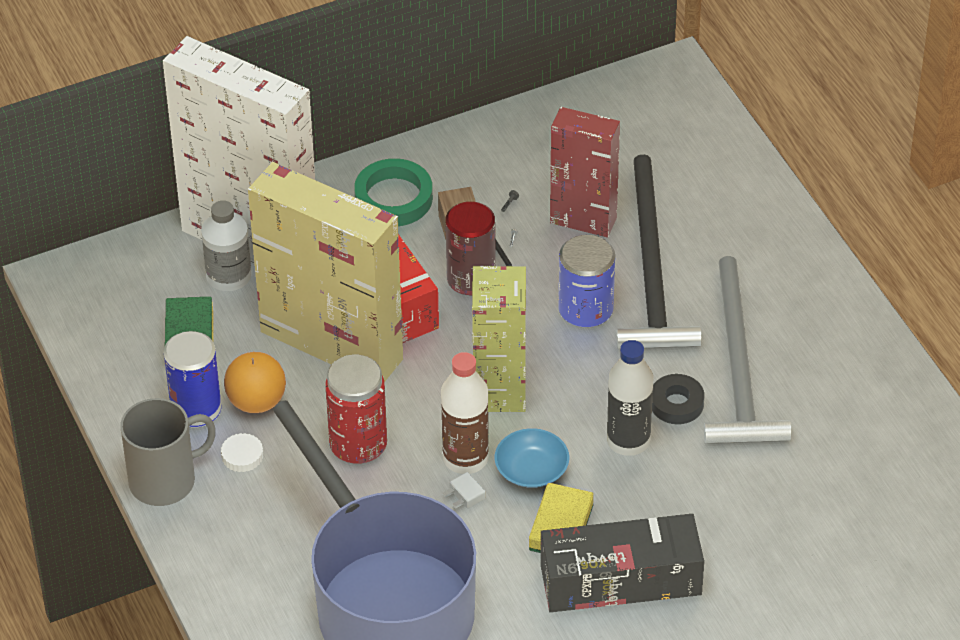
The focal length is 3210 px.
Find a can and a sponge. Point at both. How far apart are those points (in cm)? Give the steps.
Can: pixel (468, 243), depth: about 424.1 cm
Sponge: pixel (560, 511), depth: about 404.2 cm
Offset across the image: about 36.1 cm
Depth offset = 424.1 - 404.2 = 19.9 cm
Total distance = sqrt(offset across the image^2 + depth offset^2) = sqrt(36.1^2 + 19.9^2) = 41.2 cm
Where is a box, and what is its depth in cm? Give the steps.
Location: (621, 562)
Edge pixels: (542, 571), (702, 553)
Apparent size = sqrt((702 - 542)^2 + (571 - 553)^2) = 161 px
True size: about 19.8 cm
Distance from the camera = focal length * true size / apparent size = 3210 * 19.8 / 161 = 394.8 cm
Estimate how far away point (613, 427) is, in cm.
410.8
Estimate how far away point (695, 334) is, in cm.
424.0
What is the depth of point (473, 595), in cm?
391.1
